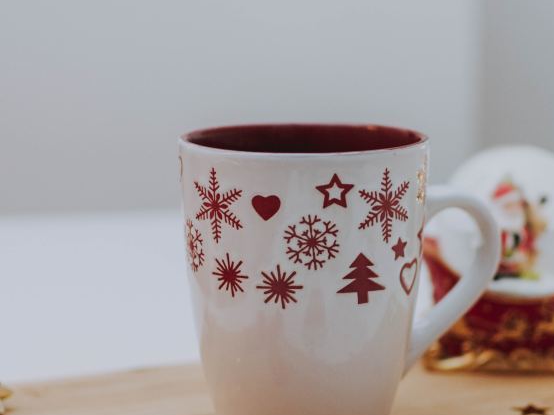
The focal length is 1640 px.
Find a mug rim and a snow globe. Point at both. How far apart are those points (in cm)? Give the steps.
Mug rim: pixel (300, 137), depth ~ 59.9 cm
Snow globe: pixel (524, 268), depth ~ 66.0 cm
Offset across the image ~ 10.1 cm
Depth offset = 66.0 - 59.9 = 6.1 cm
Total distance = sqrt(offset across the image**2 + depth offset**2) = sqrt(10.1**2 + 6.1**2) = 11.8 cm
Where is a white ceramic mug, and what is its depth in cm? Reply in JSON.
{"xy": [312, 277], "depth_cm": 53.0}
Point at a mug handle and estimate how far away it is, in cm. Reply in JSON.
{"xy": [467, 281], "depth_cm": 58.8}
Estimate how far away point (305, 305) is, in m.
0.532
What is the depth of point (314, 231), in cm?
52.8
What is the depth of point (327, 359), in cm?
53.9
